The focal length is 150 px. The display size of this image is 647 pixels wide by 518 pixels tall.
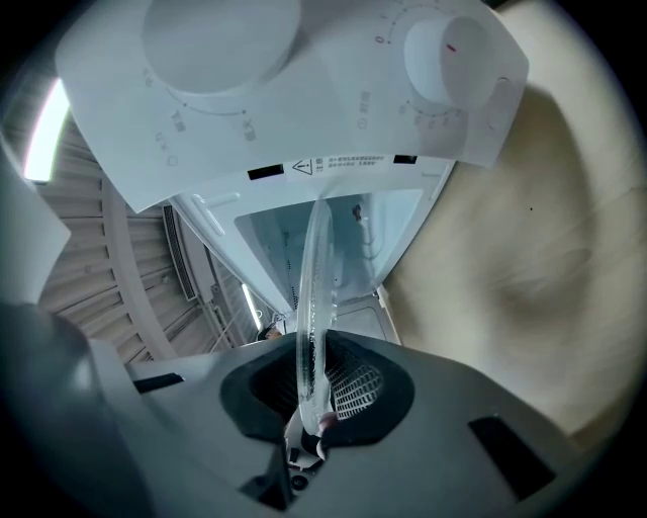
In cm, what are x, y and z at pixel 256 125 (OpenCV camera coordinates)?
(-2.3, -4.6, 4.1)

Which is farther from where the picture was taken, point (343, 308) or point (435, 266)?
point (343, 308)

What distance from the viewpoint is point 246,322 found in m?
3.54

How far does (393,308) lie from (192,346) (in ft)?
9.55

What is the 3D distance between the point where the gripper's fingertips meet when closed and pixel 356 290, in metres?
0.27

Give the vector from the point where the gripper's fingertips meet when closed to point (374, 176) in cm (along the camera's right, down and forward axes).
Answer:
(4.8, -11.6, 0.1)

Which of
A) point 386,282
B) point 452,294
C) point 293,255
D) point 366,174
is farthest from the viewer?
point 293,255

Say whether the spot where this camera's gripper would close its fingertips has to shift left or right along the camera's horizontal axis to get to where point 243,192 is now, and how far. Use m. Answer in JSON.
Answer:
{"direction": "left", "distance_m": 0.047}

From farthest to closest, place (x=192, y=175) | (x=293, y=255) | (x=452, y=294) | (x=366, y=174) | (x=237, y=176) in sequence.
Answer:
(x=293, y=255) → (x=452, y=294) → (x=366, y=174) → (x=237, y=176) → (x=192, y=175)

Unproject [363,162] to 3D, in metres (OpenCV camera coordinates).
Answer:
(0.029, -0.067, 0.096)

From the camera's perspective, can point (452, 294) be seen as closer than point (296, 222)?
Yes

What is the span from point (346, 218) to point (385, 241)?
16.7cm

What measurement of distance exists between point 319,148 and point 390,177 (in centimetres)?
8.2

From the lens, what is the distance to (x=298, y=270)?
41.2cm

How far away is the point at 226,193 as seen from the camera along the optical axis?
9.0 cm

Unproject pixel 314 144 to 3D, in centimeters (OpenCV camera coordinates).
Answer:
(-0.3, -4.5, 5.2)

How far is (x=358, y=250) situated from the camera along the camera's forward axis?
0.37 meters

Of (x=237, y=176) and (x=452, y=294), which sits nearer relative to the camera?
(x=237, y=176)

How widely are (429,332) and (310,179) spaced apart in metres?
0.29

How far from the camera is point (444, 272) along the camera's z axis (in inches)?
6.84

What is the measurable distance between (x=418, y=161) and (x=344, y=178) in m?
0.07

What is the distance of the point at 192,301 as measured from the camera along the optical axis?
2.08m

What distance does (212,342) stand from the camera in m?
2.26

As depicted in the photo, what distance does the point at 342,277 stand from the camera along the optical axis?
1.279 feet

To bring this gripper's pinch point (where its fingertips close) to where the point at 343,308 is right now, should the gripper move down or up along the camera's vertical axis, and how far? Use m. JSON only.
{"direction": "down", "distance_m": 0.069}

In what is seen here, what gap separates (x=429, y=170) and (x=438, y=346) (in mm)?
260

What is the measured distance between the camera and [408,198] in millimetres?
154
